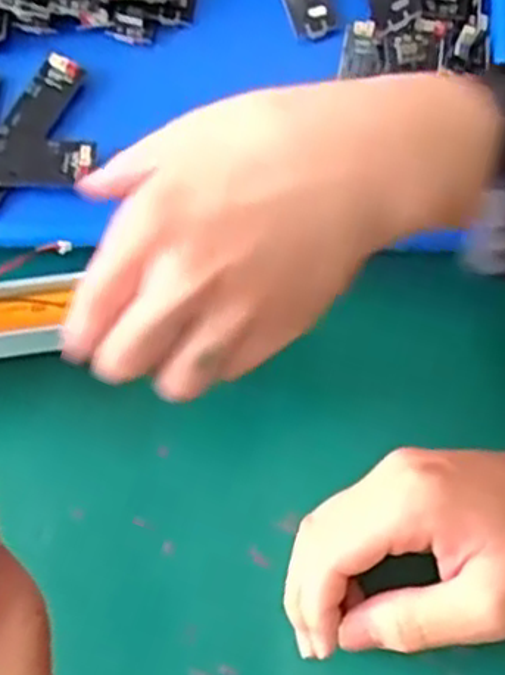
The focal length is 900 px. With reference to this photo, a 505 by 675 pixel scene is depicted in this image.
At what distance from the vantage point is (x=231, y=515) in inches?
15.58

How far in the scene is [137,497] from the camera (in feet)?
1.317

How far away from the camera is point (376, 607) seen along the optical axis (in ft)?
1.068

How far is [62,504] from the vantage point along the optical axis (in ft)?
1.325

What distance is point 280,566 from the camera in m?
0.384

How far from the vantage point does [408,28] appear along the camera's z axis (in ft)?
1.468

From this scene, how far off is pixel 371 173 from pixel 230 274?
0.061 metres

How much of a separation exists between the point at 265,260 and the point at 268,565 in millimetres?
140

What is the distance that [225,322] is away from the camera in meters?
0.335

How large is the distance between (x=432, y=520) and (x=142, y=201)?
0.509ft

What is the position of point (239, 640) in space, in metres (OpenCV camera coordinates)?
(-0.006, 0.129, 0.375)

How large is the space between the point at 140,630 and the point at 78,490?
0.069m

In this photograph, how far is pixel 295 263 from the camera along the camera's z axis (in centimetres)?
32.4

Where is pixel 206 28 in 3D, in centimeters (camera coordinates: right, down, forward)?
(-2.2, -15.7, 48.8)

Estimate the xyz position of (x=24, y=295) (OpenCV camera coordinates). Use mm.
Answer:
(-100, -17, 411)

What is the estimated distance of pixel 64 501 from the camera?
40.4 cm

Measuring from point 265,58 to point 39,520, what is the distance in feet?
0.849

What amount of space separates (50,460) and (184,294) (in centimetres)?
12.7
